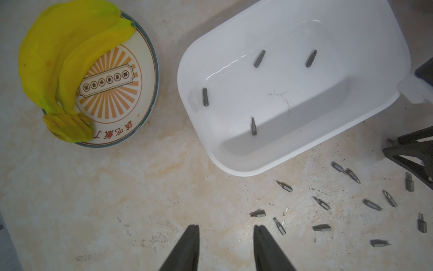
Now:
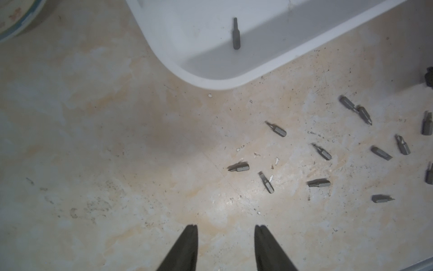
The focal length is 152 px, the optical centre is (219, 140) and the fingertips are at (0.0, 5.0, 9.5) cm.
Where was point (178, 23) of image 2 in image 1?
[216, 122]
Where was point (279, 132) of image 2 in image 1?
[287, 189]
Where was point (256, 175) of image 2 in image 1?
[271, 220]
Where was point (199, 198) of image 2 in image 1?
[228, 236]
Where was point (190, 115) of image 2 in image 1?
[223, 176]
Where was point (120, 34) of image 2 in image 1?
[181, 128]
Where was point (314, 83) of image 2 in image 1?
[310, 154]
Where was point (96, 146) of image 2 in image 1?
[161, 197]
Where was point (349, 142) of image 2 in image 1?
[343, 196]
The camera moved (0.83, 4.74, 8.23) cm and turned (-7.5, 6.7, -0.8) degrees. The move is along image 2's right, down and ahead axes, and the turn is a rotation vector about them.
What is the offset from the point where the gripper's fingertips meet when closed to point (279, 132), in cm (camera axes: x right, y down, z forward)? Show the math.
In image 1: (287, 189)
Lens distortion: small, but non-square pixels can throw off triangulation
Depth by eye ≈ 16.5 cm
Right of the camera = (x − centre x) × depth ÷ focal length = (279 − 219) × 16.5 ÷ 152 = 6.5 cm
Down from the camera = (y − centre y) × depth ÷ focal length = (132 − 140) × 16.5 ÷ 152 = -0.9 cm
From the fingertips = (right, down, depth) − fingertips = (6.5, -0.9, 16.5) − (0.0, 5.0, 9.5) = (6.5, -5.9, 7.0) cm
Between the fingers? no
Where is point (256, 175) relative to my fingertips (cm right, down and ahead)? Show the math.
In image 1: (271, 220)
Lens distortion: small, but non-square pixels can throw off triangulation
Depth by eye ≈ 17.7 cm
Right of the camera ≈ 4.3 cm
Down from the camera ≈ 3.9 cm
From the fingertips = (right, down, depth) − fingertips = (4.3, 3.9, 17.7) − (0.0, 5.0, 9.5) = (4.3, -1.1, 8.2) cm
Between the fingers? no
